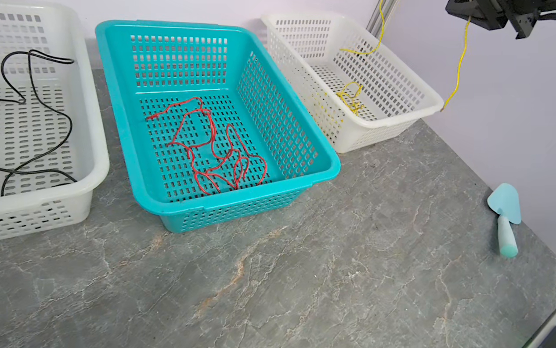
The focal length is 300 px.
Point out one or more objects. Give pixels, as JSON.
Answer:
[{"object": "yellow cable", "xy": [460, 62]}]

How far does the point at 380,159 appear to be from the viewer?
61.8 cm

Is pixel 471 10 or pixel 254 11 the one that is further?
pixel 254 11

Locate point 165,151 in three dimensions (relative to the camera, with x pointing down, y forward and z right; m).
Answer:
(-0.031, 0.467, -0.178)

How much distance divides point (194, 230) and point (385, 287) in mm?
286

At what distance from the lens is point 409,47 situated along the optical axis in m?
0.845

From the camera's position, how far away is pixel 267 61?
523mm

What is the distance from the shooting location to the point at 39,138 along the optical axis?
0.415m

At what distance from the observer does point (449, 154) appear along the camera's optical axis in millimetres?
703

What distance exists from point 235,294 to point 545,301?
531 millimetres

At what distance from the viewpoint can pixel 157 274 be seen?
0.350m

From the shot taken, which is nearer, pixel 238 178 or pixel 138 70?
pixel 238 178

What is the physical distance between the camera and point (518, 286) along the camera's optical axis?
50.5cm

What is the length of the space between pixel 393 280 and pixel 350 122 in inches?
9.52

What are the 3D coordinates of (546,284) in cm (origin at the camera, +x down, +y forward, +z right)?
(18.7, 52.8, 47.6)

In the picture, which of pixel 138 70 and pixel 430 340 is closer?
pixel 430 340

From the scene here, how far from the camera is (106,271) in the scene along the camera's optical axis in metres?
0.335

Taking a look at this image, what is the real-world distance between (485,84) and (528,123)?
0.393 feet
